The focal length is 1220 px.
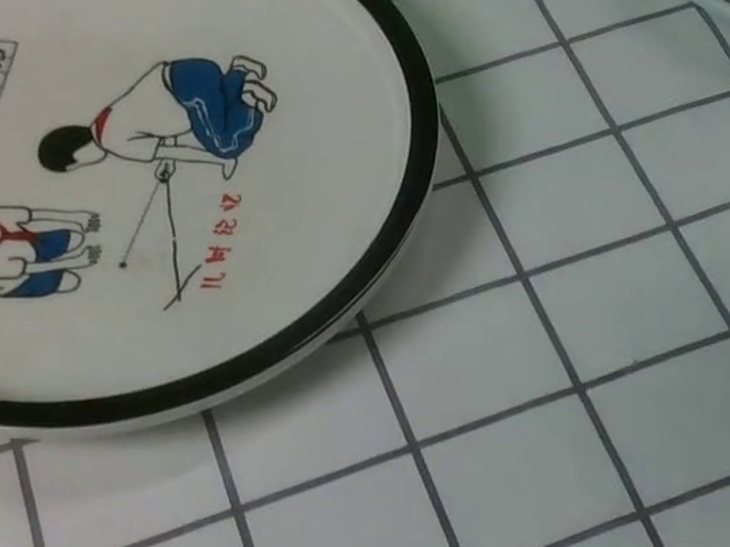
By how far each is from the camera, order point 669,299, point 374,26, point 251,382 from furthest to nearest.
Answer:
point 374,26 > point 669,299 > point 251,382

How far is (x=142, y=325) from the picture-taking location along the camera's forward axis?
342 millimetres

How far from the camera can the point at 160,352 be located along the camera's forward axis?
0.34m

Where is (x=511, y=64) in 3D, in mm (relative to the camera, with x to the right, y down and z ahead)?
(47, -67, 394)

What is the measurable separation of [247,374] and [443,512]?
0.06m

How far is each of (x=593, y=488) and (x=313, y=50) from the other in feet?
0.54

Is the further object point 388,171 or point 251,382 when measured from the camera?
point 388,171

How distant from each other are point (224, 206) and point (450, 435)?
0.10 meters

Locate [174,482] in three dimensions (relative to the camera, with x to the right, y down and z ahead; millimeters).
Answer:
(-49, 54, 321)

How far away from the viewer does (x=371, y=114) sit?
0.37 meters

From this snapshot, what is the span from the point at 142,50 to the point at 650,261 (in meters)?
0.17

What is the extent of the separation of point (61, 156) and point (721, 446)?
210mm

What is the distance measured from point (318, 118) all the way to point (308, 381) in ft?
0.29

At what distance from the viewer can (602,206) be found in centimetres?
36.0

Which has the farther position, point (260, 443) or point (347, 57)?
point (347, 57)

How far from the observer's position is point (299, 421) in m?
0.33

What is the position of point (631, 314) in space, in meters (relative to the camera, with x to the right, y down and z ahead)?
(0.075, 0.011, 0.338)

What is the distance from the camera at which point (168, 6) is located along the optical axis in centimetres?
40.9

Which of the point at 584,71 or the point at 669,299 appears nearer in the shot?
the point at 669,299

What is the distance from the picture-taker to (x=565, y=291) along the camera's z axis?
0.34 metres

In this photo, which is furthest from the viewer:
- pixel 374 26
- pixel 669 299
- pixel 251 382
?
pixel 374 26

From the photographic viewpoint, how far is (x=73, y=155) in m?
0.38

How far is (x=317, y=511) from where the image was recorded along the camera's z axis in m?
0.31
